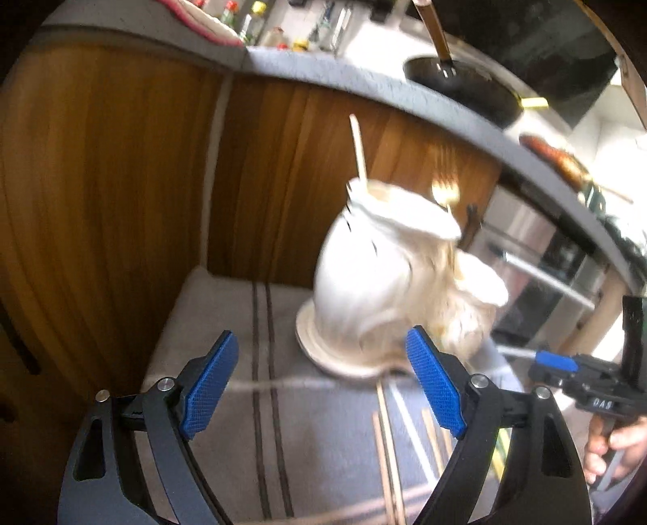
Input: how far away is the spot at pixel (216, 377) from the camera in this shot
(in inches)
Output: 3.3 in.
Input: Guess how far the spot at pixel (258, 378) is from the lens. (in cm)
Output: 18.5 cm.
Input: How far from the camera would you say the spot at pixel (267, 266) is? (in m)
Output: 0.457 m.
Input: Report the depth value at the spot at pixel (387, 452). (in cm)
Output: 15.3 cm.
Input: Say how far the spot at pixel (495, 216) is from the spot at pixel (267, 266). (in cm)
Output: 43.3 cm.
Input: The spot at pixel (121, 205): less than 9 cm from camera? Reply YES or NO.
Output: NO.
